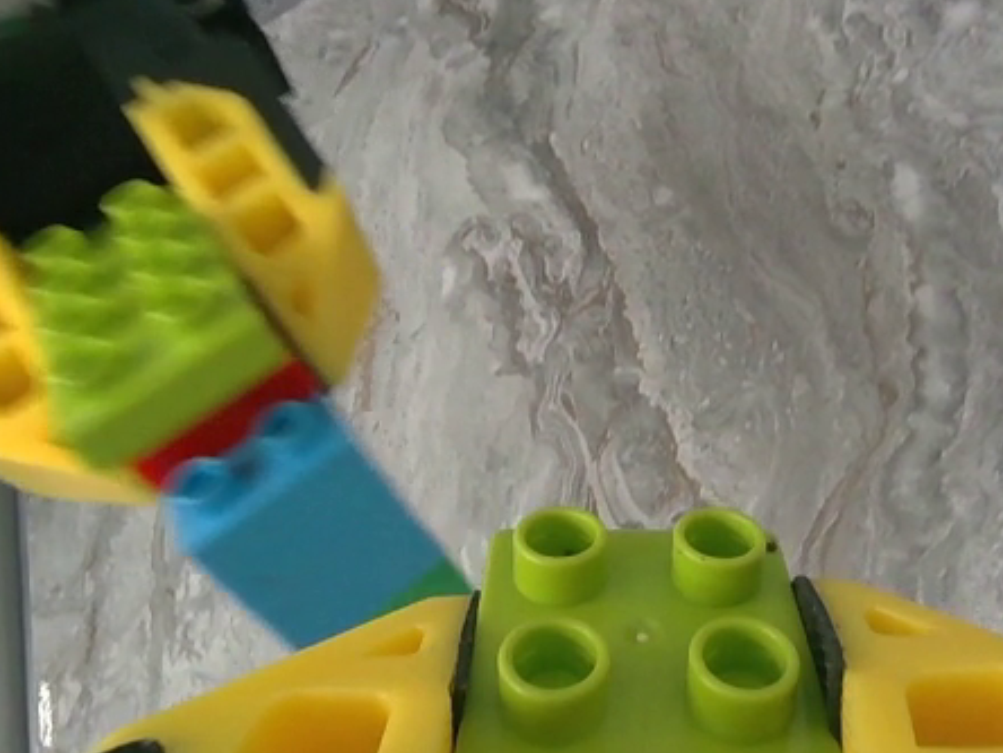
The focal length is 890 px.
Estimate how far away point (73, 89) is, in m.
0.18
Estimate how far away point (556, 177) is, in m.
0.46
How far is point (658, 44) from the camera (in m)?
0.49
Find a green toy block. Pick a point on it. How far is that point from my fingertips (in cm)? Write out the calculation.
Where the fingertips would meet: pixel (638, 638), depth: about 9.3 cm
Green toy block: pixel (642, 697), depth: about 7.5 cm
Forward = object depth - fingertip depth = 7.5 - 9.3 = -1.8 cm
Right of the fingertips: about 0.0 cm
Down from the fingertips: about -0.2 cm
Total distance = sqrt(forward^2 + right^2 + down^2) = sqrt((-1.8)^2 + 0.0^2 + (-0.2)^2) = 1.8 cm
